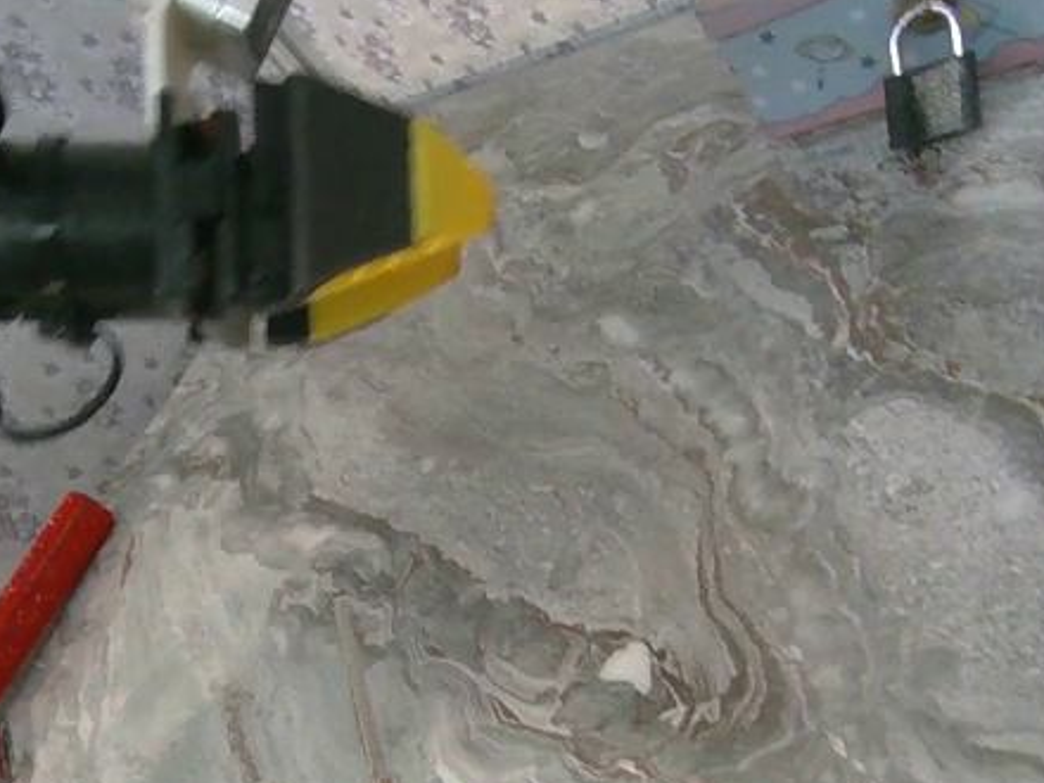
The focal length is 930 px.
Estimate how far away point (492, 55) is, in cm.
72.8
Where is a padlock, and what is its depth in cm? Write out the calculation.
Pixel: (938, 98)
Opposite edges: (925, 3), (935, 140)
Size in the image = √((935 − 925)² + (140 − 3)²) = 137 px
Real size ≈ 5.1 cm
Distance = focal length × real size / size in the image = 930 × 5.1 / 137 = 34.6 cm
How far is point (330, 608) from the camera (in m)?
0.46
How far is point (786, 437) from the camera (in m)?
0.34
